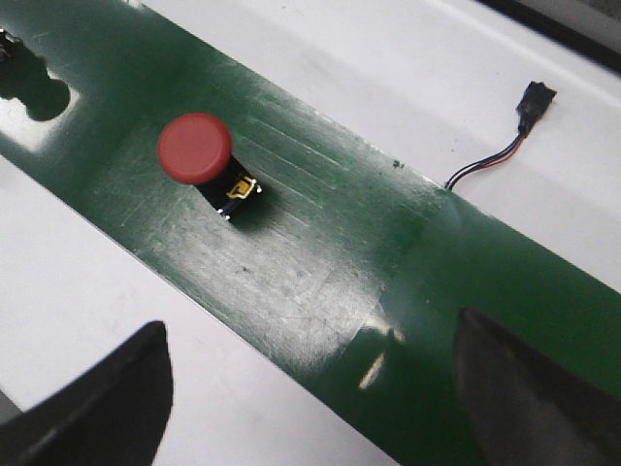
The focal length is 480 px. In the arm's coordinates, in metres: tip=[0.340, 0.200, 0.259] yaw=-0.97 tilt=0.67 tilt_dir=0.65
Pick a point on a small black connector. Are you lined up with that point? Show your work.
Small black connector: at (538, 97)
Spot straight below the gripper: (332, 366)
Gap right in the picture ≈ 0.160 m
Gap up in the picture ≈ 0.189 m
Picture right, in the arm's axes = (cos(yaw), sin(yaw)) = (cos(-0.97), sin(-0.97)) = (0.565, -0.825)
Picture up, in the arm's axes = (-sin(yaw), cos(yaw)) = (0.825, 0.565)
Move = gap right × picture right + gap up × picture up = 0.160 × (0.565, -0.825) + 0.189 × (0.825, 0.565) = (0.246, -0.025) m
Target = tip + move = (0.340, 0.200) + (0.246, -0.025) = (0.586, 0.175) m
Distance to move = √(0.246² + (-0.025)²) = 0.247 m
Lined up (within 0.02 m)? 0.247 ≥ 0.02, so no
